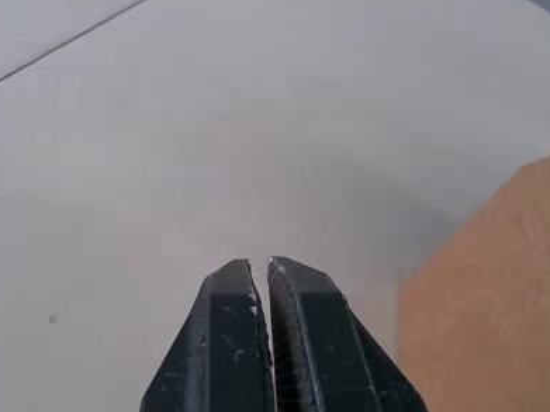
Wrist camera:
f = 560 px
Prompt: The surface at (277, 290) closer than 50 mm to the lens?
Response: nope

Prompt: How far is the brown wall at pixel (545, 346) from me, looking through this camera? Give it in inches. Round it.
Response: Somewhere near 5 in.

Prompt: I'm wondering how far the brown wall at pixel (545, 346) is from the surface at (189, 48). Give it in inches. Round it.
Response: 7 in

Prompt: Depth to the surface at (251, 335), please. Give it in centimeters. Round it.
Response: The surface at (251, 335) sits about 7 cm away.

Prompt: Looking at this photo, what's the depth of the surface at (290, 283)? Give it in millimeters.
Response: The depth is 81 mm.

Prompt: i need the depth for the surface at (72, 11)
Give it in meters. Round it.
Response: Roughly 0.23 m from the viewpoint.

